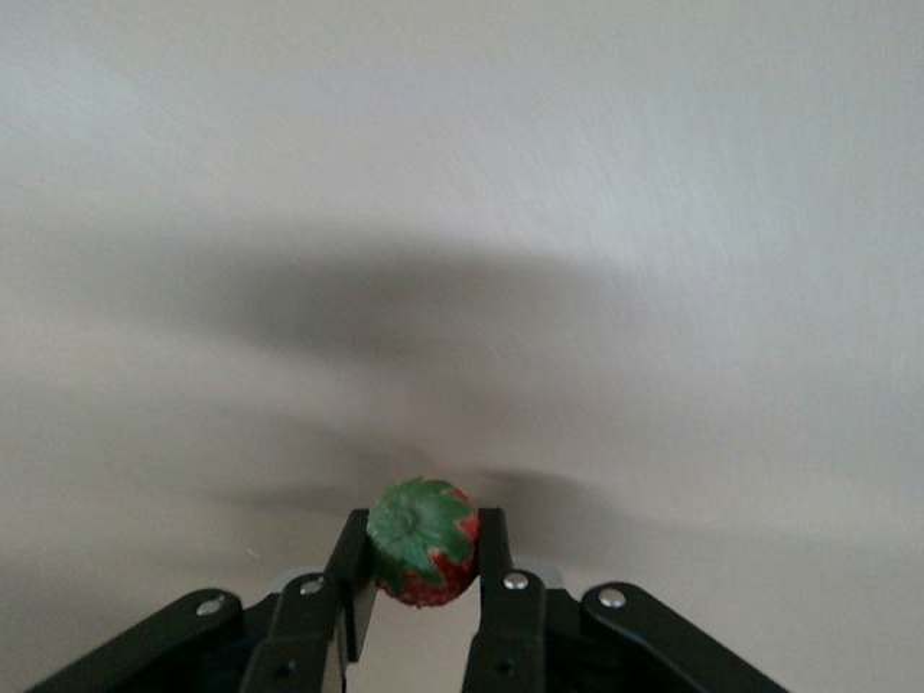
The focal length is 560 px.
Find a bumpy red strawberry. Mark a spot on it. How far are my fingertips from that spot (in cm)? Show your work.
Where the fingertips would meet: pixel (428, 552), depth ≈ 16.4 cm
Bumpy red strawberry: pixel (422, 527), depth ≈ 13.4 cm
Ahead = object depth − fingertip depth = 13.4 − 16.4 = -3.0 cm
Right of the fingertips ≈ 0.0 cm
Down from the fingertips ≈ -1.7 cm
Distance = √(ahead² + right² + down²) = √((-3.0)² + 0.0² + (-1.7)²) = 3.4 cm
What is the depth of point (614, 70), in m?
0.162
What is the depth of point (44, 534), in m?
0.201
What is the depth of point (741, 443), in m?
0.178
